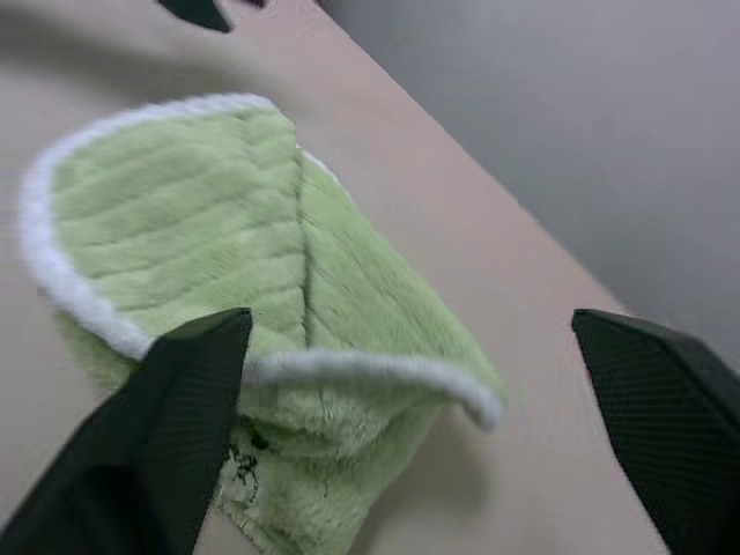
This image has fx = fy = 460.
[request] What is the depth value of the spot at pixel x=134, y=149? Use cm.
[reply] Approx. 16.1 cm.
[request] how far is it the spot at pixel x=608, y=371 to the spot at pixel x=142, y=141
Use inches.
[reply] Approx. 6.4 in.
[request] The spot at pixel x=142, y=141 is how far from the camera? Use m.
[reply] Approx. 0.163 m.
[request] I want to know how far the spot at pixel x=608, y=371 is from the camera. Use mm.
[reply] Approx. 87 mm.
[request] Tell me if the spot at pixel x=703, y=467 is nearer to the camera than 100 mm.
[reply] Yes.
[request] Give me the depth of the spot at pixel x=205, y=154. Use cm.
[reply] Approx. 16.5 cm.
